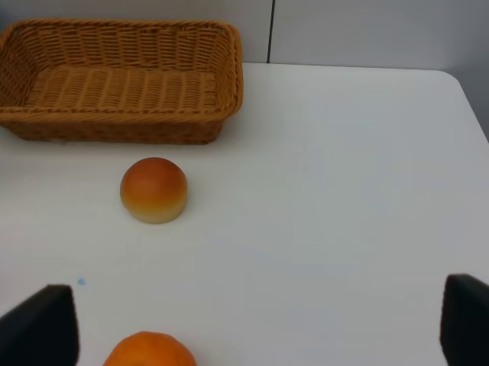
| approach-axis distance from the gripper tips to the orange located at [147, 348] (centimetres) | 16.1 |
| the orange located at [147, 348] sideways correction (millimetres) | left: 73 |
